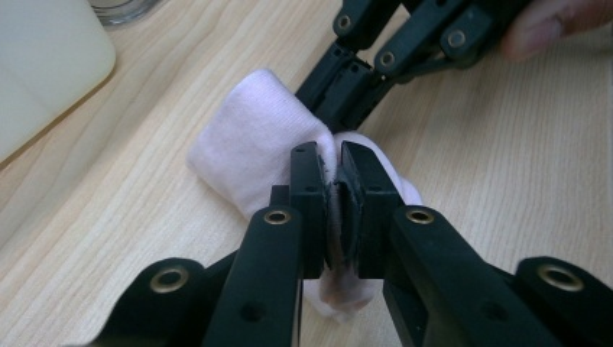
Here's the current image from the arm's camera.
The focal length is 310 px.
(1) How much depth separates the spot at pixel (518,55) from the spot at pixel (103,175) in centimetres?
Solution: 5.1
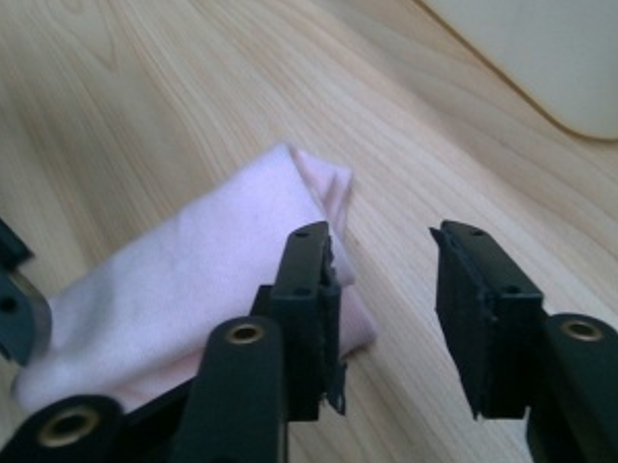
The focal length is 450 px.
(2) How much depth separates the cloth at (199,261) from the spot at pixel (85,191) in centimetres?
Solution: 6.9
